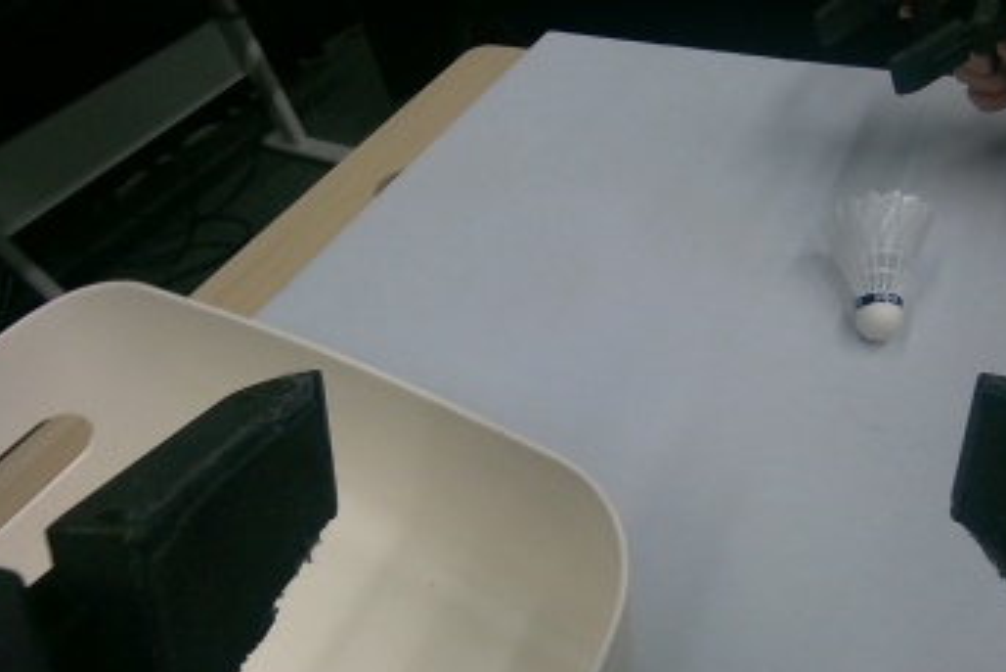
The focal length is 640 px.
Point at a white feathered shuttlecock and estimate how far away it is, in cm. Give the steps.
Position in the image: (881, 218)
Edge pixels: (854, 322), (890, 192)
Apparent size = sqrt((890 - 854)**2 + (322 - 192)**2) = 135 px
True size ~ 7.6 cm
Depth = focal length * true size / apparent size = 640 * 7.6 / 135 = 36.0 cm
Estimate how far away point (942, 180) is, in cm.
44.6
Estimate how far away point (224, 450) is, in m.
0.063
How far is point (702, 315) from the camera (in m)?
0.403
